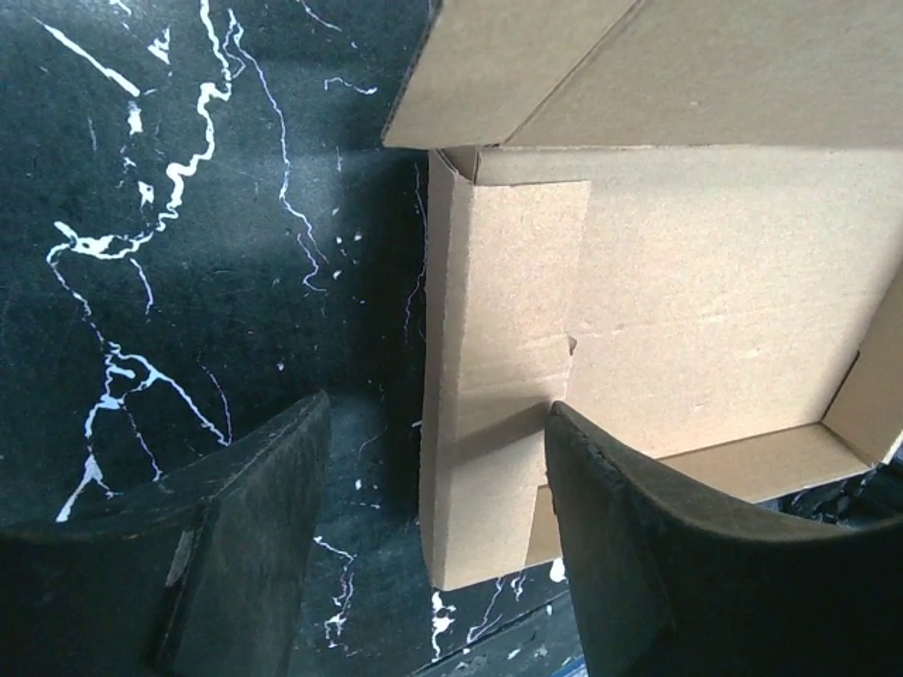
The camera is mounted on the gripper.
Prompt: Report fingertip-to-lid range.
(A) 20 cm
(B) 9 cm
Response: B

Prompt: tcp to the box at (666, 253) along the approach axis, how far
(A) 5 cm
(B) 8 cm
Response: A

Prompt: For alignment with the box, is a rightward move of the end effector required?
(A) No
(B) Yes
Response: B

